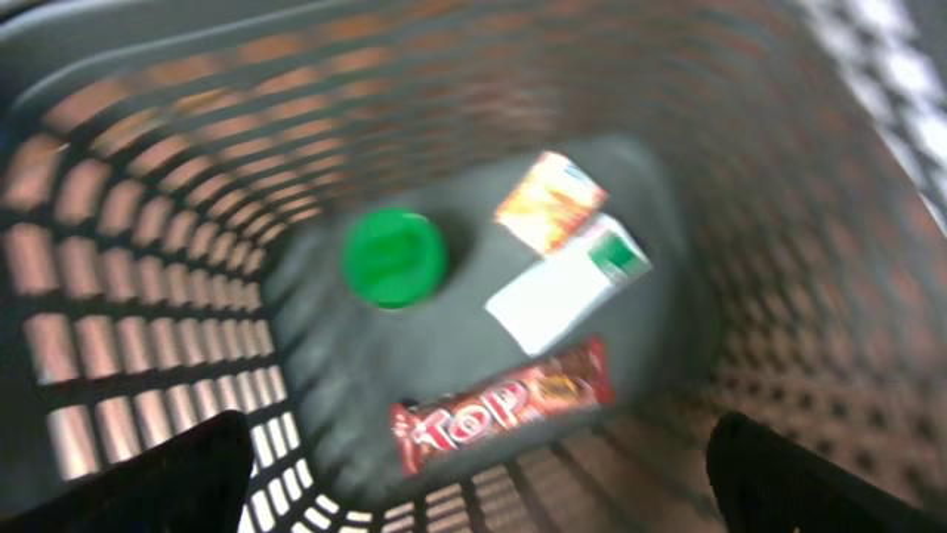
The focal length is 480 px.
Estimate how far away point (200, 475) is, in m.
0.08
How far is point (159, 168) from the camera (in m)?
0.24
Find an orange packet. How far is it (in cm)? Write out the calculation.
Location: (557, 197)
Opposite edges: (523, 240), (579, 169)
Apparent size = √((579 − 523)² + (240 − 169)²) = 90 px
Actual size ≈ 7.6 cm
Depth = focal length × actual size ÷ apparent size = 480 × 7.6 ÷ 90 = 40.5 cm
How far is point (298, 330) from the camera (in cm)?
38.3
